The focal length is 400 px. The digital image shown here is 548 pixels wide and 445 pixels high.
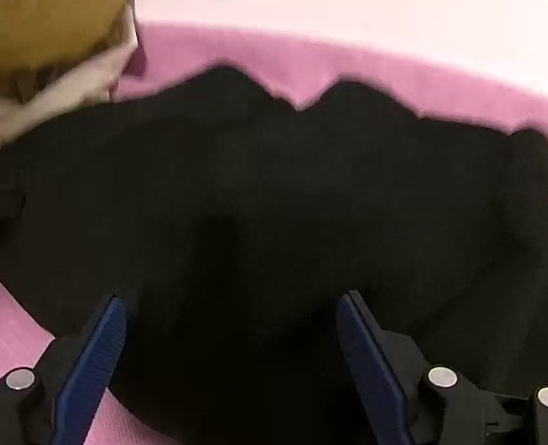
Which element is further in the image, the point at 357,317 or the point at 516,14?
the point at 516,14

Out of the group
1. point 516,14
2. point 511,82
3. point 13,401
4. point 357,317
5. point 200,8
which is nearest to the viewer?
point 13,401

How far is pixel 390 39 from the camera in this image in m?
0.348

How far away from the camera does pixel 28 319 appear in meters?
0.192

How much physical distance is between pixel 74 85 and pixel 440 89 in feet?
1.111

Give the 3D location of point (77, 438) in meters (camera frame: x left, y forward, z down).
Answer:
(0.039, 0.065, 0.045)

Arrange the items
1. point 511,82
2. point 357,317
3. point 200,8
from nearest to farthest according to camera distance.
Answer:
point 357,317
point 511,82
point 200,8

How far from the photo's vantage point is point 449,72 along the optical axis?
340 millimetres

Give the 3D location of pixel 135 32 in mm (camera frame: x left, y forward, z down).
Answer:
(150, 385, -211)

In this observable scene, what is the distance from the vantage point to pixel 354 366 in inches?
3.93

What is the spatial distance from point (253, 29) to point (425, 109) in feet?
0.644

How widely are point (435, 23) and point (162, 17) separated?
301 mm

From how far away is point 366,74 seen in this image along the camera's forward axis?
14.36 inches

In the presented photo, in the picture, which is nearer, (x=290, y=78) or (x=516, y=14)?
(x=516, y=14)

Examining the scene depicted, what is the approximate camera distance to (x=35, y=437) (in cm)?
5.5

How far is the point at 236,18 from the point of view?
0.384m

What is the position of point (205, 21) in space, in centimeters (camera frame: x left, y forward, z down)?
(7.2, 39.6, -22.2)

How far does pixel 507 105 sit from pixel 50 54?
0.420m

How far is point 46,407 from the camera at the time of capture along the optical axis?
2.48 inches

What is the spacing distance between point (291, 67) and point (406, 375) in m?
0.359

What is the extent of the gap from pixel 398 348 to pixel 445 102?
1.081 ft

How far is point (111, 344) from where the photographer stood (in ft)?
0.317

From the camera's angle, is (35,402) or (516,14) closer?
(35,402)
